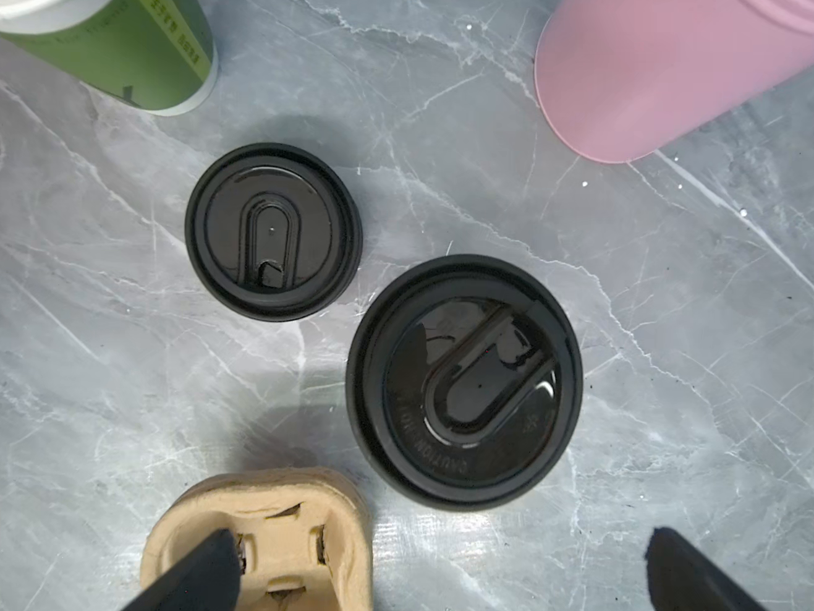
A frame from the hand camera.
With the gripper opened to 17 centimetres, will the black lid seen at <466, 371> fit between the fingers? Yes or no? yes
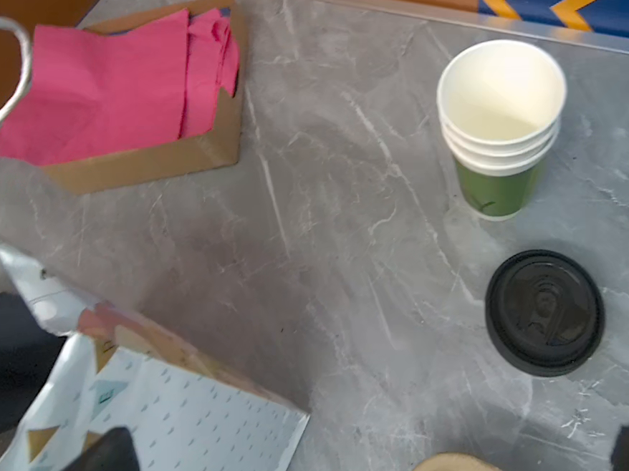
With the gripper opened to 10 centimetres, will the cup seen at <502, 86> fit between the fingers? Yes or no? yes
